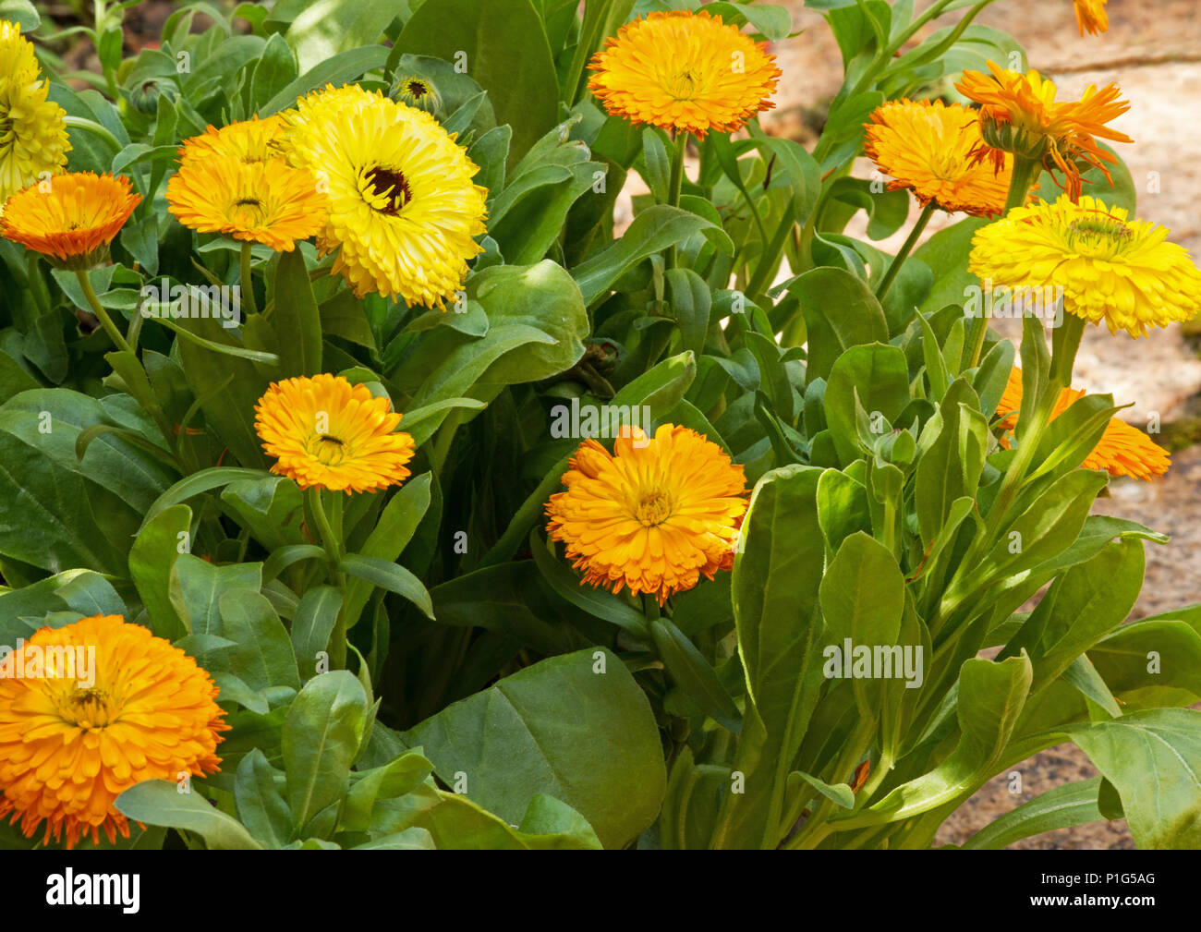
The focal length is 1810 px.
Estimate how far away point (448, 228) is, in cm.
54.4
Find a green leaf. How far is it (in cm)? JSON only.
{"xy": [556, 744], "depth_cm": 58.1}
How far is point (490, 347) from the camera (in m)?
0.577
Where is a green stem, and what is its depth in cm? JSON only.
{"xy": [1010, 202], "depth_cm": 57.3}
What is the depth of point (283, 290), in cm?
56.3
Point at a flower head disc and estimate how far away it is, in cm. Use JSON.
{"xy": [391, 193], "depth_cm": 54.3}
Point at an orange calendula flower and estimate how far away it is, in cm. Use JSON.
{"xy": [649, 511], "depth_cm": 57.4}
